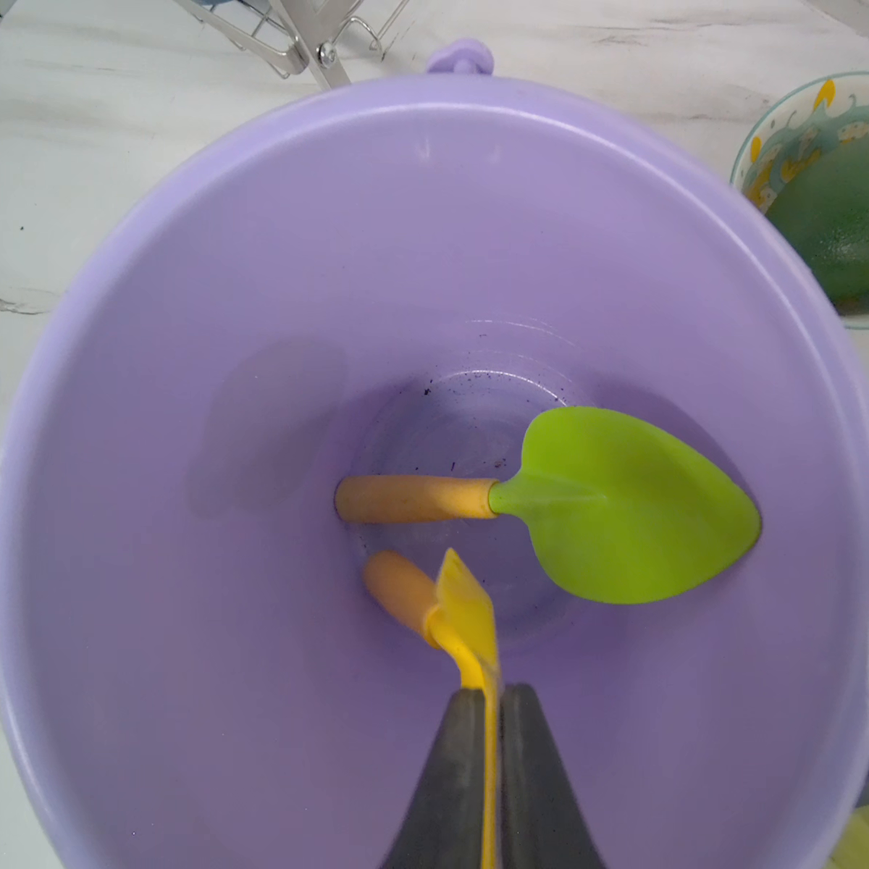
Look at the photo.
Operator: Planning a pinch grasp on the pale green blade at pixel (639,520): how wide is it?
(A) 42 millimeters
(B) 85 millimeters
Robot: B
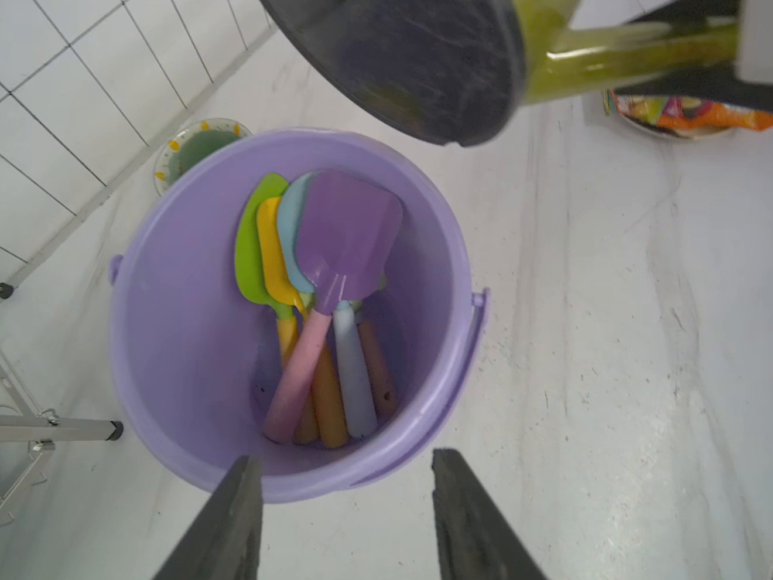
Operator: Planning a pinch grasp on the bucket at pixel (194,341): how wide is it?
(A) 199 millimeters
(B) 93 millimeters
(C) 43 millimeters
(D) 20 millimeters
Robot: A
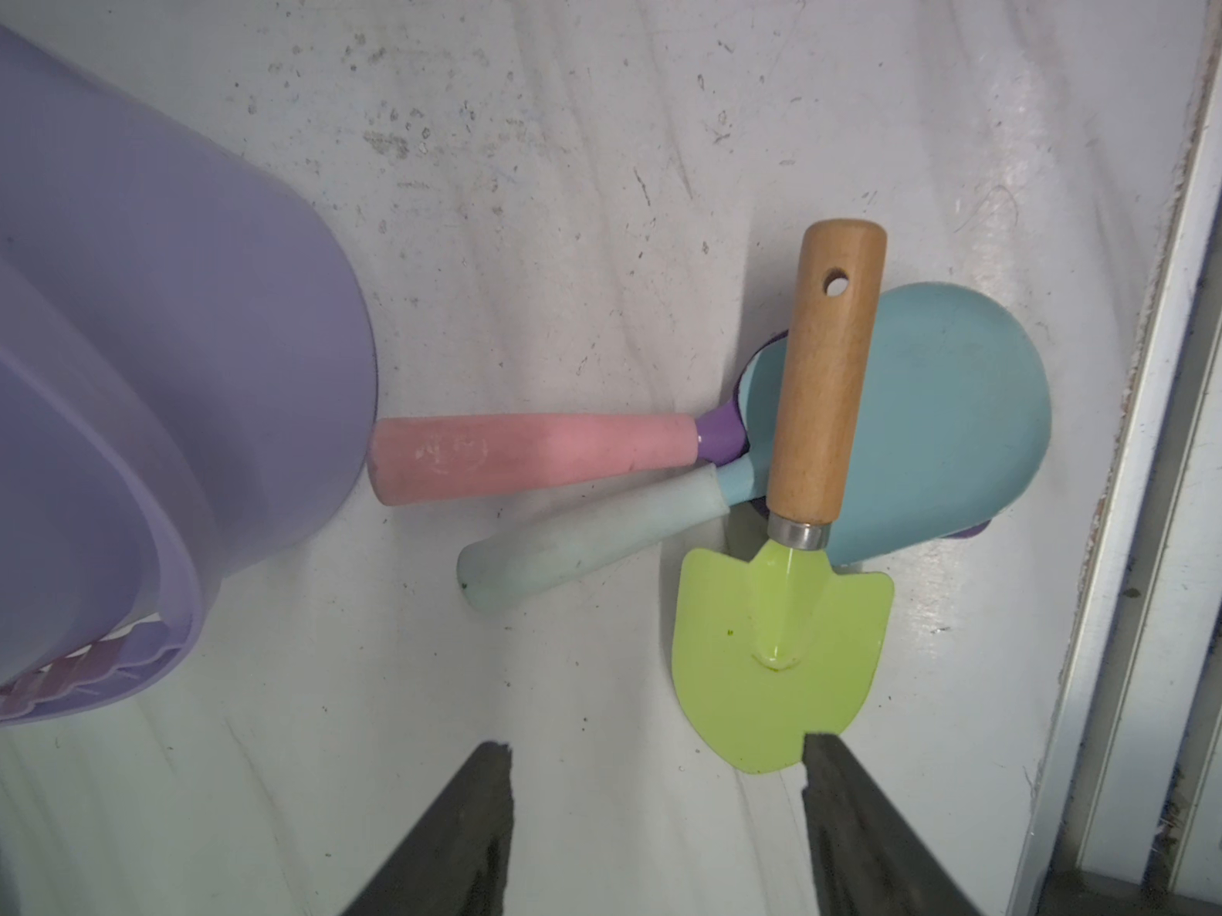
Operator: Planning a pinch grasp on the wood handle at pixel (841,252): how wide is it?
(A) 174 millimeters
(B) 86 millimeters
(C) 42 millimeters
(D) 21 millimeters
Robot: D
